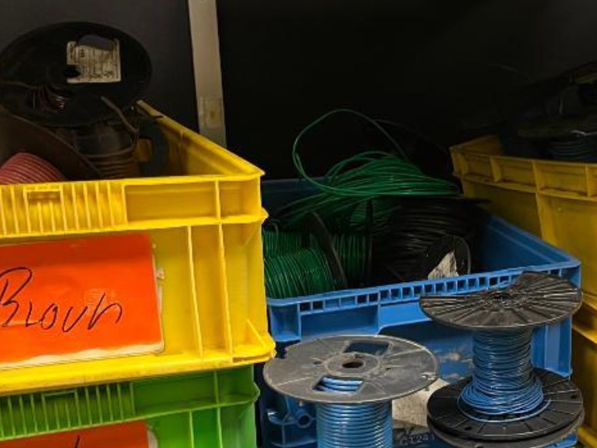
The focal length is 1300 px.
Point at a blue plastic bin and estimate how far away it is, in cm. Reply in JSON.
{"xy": [403, 323], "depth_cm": 129.0}
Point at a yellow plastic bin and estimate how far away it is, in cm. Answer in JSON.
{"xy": [37, 280], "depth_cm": 108.6}
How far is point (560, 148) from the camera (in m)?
1.484
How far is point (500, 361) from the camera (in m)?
1.221
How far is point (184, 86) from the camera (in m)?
1.666
